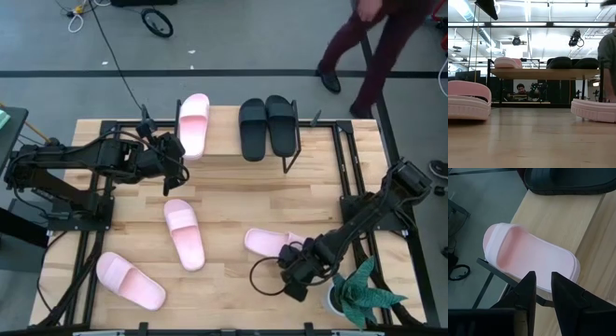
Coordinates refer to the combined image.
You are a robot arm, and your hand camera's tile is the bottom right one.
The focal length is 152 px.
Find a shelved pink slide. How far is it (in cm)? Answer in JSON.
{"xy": [529, 259], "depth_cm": 28.4}
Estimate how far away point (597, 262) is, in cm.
38.4
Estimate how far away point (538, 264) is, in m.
0.268
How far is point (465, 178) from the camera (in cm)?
331.1
